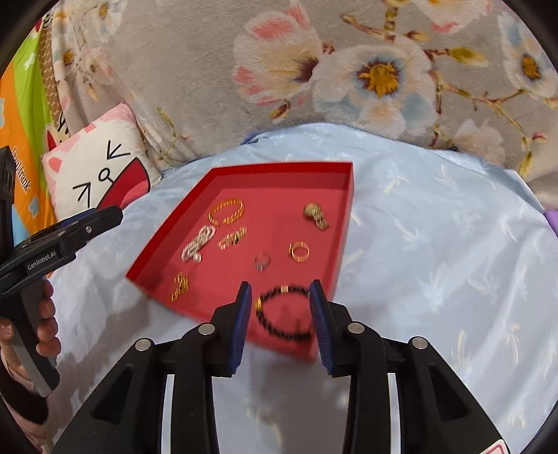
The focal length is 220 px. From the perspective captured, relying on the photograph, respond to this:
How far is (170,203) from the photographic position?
1.341 ft

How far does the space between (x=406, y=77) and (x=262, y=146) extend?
0.973 ft

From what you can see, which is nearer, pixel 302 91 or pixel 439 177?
pixel 439 177

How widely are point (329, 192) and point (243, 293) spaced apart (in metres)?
0.240

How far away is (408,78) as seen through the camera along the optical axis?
0.225m

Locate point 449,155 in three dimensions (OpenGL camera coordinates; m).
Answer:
(0.297, 0.140, -0.273)

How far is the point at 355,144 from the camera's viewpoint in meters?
0.322

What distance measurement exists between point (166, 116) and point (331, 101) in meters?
0.386

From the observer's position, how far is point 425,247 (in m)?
0.210

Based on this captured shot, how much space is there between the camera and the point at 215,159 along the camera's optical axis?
0.460 m

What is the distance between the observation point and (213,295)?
0.236m

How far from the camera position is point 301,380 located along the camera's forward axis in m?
0.154

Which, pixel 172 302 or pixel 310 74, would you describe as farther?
pixel 310 74

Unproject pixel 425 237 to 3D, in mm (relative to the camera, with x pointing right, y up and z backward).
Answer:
(176, -3, -219)

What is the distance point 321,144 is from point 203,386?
14.75 inches

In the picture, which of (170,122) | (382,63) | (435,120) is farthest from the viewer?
(170,122)

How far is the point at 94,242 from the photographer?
1.341 feet

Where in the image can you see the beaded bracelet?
(283,313)
